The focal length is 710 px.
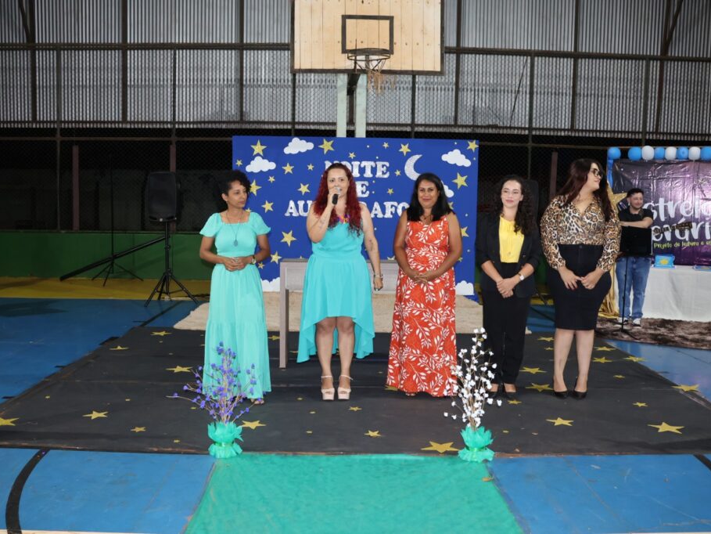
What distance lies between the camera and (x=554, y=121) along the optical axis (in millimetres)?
11147

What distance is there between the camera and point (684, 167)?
855 cm

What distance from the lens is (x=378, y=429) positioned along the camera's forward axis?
4.04 m

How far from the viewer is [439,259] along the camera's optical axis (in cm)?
462

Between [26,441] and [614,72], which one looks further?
[614,72]

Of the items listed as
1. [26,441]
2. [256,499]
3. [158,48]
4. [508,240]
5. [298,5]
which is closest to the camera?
[256,499]

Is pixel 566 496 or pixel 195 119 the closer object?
pixel 566 496

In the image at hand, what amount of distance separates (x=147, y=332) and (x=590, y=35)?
328 inches

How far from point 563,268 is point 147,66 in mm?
8631

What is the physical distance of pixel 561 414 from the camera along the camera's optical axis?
4408 mm

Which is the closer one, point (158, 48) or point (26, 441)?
point (26, 441)

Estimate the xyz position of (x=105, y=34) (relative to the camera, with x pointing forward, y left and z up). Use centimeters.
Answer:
(1126, 396, 368)

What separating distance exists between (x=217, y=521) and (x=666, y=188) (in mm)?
7377

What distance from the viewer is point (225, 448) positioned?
3.58 metres

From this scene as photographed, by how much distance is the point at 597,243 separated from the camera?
4581 mm

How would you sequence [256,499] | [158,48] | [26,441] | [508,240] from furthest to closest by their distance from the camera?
[158,48], [508,240], [26,441], [256,499]

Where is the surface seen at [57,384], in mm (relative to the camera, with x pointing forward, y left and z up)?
(4993, 2090, -820)

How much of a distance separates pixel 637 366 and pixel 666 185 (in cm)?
354

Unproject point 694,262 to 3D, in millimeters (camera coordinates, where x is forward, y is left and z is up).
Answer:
(8560, -4056, 51)

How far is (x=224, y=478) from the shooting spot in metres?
3.33

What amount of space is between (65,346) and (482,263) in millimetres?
3847

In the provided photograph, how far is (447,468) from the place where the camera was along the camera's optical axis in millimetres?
3474

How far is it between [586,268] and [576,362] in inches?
60.6
